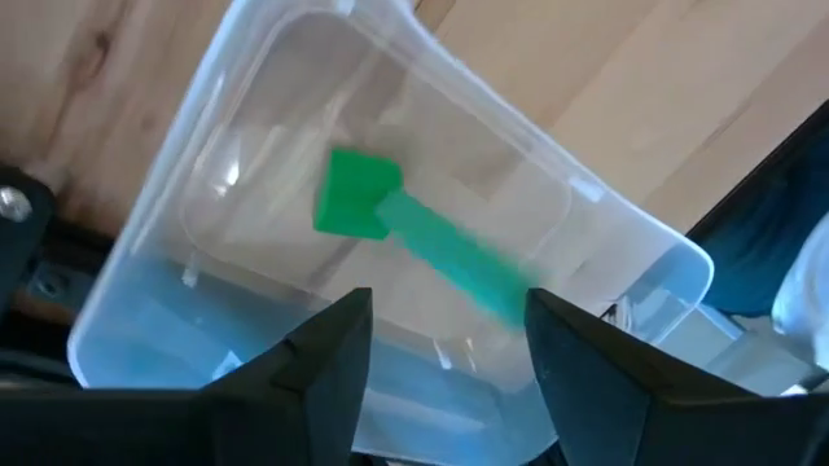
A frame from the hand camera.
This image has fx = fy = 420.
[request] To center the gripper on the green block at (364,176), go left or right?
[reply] left
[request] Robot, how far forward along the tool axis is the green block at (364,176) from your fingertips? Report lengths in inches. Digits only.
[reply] 3.2
